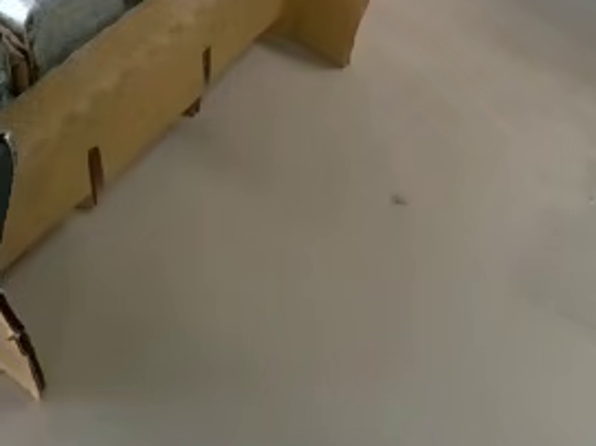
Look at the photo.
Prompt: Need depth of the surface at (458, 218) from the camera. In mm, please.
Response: 231 mm

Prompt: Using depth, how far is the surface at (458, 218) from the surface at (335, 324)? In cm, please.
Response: 4.8 cm

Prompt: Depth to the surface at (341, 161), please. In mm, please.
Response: 239 mm

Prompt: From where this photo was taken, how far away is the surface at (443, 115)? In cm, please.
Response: 25.4 cm

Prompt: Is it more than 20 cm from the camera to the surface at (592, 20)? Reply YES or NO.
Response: YES

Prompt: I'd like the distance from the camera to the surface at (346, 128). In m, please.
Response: 0.246 m

